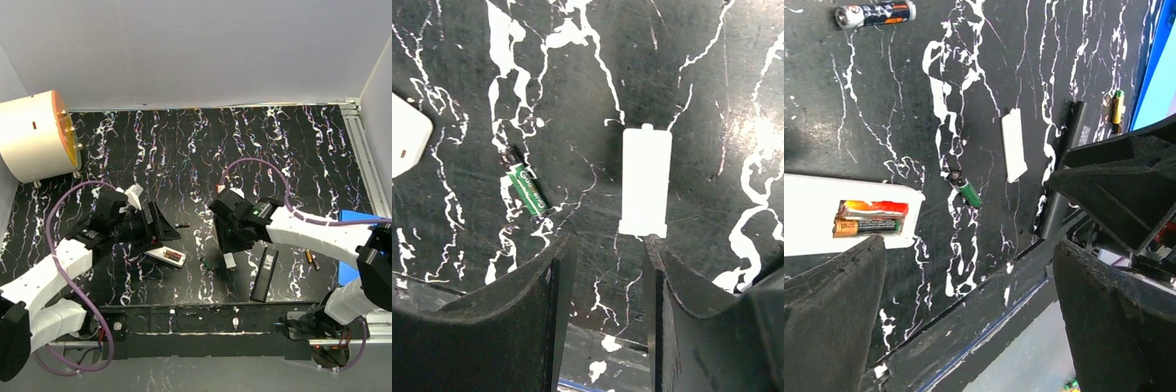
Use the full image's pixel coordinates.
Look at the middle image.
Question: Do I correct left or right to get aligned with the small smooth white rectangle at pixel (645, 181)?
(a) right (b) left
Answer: a

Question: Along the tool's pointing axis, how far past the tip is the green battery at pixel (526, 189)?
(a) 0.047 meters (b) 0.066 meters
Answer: a

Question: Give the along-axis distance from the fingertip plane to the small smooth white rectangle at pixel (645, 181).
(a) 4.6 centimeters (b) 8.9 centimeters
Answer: a

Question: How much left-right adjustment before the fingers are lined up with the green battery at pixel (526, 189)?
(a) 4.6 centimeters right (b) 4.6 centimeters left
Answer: b

